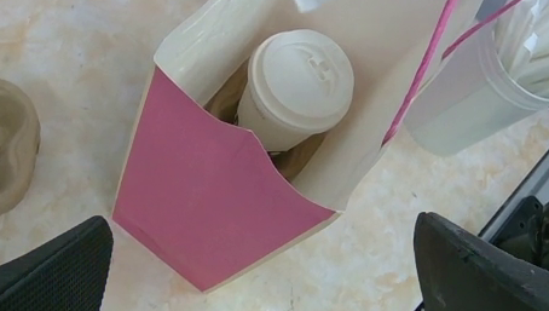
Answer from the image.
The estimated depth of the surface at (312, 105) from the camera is 16.3 inches.
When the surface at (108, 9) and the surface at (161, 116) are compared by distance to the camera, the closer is the surface at (161, 116).
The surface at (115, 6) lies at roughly 21.0 inches from the camera.
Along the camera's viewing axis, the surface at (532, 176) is 26.6 inches out.
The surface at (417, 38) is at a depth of 15.6 inches.
